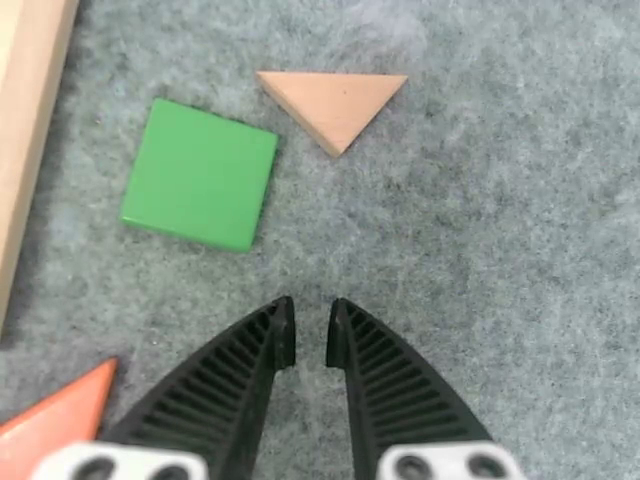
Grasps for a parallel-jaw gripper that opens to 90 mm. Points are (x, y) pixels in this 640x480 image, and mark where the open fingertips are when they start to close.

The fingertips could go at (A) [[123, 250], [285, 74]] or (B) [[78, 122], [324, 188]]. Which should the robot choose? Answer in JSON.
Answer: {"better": "B", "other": "blocked"}

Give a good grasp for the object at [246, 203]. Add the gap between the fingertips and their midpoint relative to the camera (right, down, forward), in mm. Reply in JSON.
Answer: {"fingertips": [[95, 149], [300, 208]], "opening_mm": 57, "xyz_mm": [-36, -17, 127]}

